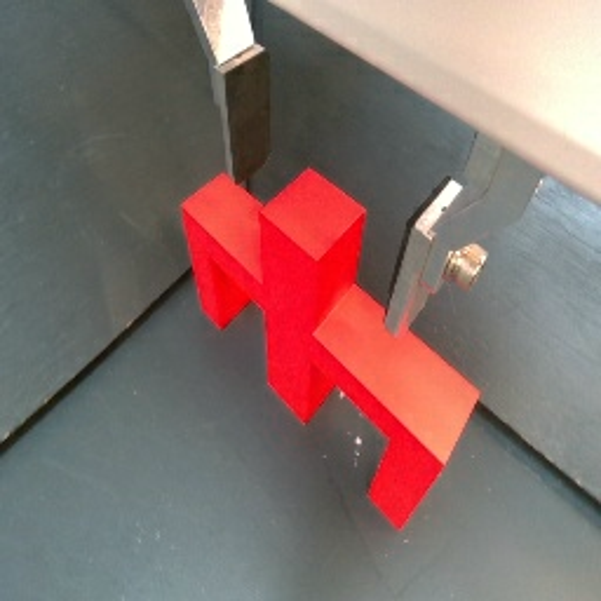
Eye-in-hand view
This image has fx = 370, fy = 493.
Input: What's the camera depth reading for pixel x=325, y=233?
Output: Somewhere near 5.5 inches.
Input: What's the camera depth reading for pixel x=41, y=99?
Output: Somewhere near 8.0 inches.
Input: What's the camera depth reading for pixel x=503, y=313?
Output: Somewhere near 8.0 inches.
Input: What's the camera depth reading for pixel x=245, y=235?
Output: Somewhere near 7.3 inches.
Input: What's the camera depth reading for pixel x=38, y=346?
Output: Somewhere near 7.9 inches.
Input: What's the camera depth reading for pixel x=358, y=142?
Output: Somewhere near 9.6 inches.
